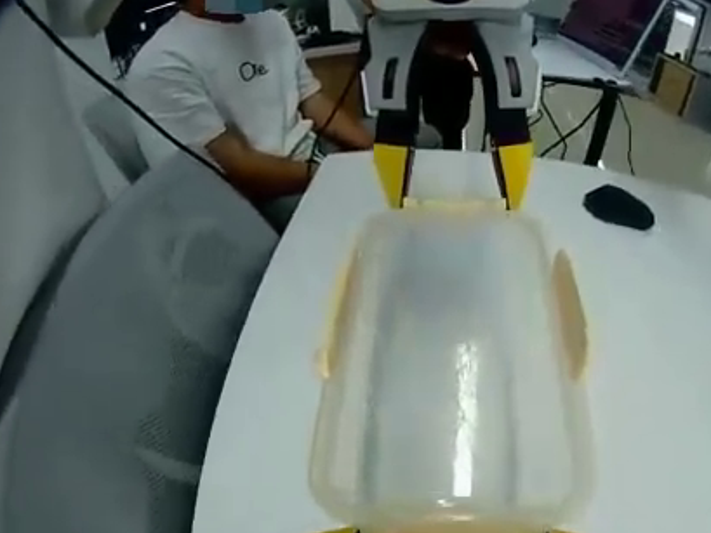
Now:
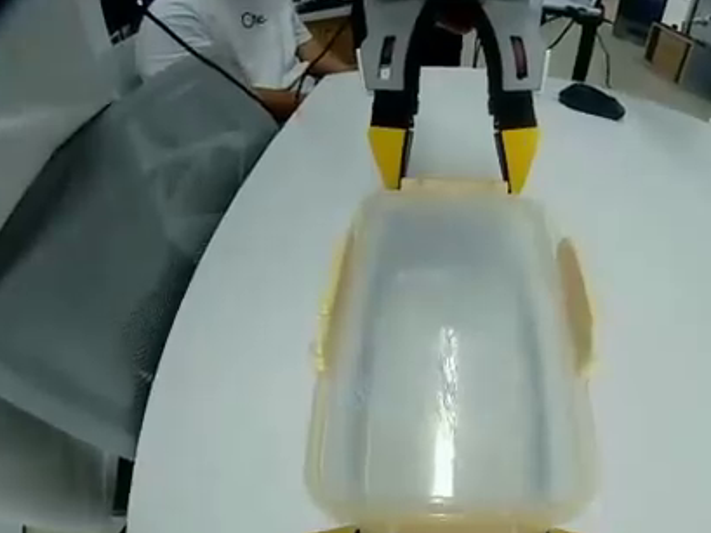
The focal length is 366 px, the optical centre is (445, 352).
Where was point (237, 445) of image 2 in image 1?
out of view
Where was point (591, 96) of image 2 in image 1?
[618, 200]
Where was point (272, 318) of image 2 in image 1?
[297, 532]
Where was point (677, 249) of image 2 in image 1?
[694, 423]
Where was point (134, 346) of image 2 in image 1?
[157, 523]
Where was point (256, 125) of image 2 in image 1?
[251, 241]
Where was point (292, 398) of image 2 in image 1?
out of view
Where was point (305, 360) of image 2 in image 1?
out of view
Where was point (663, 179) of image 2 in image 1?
[689, 319]
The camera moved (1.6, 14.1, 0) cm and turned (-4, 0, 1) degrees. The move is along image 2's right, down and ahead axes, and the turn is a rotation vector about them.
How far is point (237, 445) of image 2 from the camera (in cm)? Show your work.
In image 1: out of view, so can't triangulate
Estimated depth ~ 19.3 cm
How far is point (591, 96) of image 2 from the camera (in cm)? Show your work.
In image 1: (618, 200)
Lens distortion: too large to triangulate
Estimated depth ~ 40.7 cm
